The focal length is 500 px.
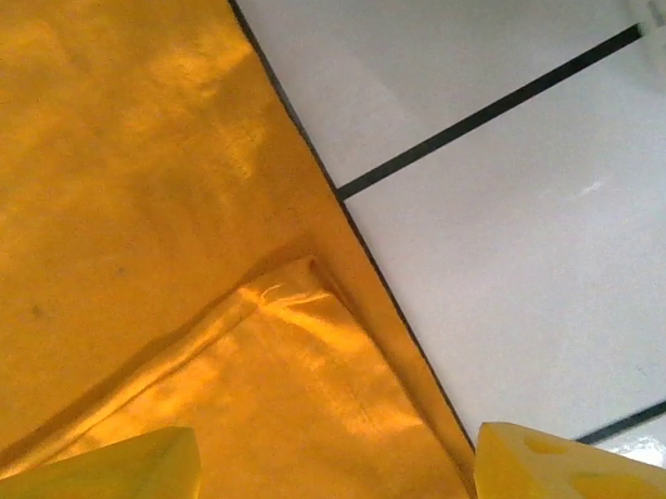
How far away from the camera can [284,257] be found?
150mm

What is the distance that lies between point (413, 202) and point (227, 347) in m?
0.072

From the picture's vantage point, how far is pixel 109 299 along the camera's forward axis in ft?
0.513

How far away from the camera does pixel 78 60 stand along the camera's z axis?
0.500 ft

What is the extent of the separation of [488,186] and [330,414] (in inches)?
3.29

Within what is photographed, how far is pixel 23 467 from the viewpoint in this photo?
16.3 cm

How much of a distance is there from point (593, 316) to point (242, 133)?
11.7cm

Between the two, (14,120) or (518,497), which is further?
(14,120)

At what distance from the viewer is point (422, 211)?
147mm

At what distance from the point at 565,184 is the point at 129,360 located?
0.470 feet

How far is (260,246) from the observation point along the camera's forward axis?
0.151m

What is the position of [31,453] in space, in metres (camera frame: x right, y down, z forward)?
(-0.103, 0.069, 0.163)

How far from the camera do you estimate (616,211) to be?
14.1 cm

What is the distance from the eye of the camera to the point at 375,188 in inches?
5.81

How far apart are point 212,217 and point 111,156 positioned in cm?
3.8

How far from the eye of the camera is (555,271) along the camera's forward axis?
0.473ft

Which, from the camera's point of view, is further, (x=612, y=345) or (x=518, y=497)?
(x=612, y=345)

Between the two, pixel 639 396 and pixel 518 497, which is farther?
pixel 639 396

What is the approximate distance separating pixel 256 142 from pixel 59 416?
112 millimetres

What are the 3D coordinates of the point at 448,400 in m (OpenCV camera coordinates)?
(0.035, 0.046, 0.151)

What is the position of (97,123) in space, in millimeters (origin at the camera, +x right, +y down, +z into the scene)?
(-73, -39, 153)
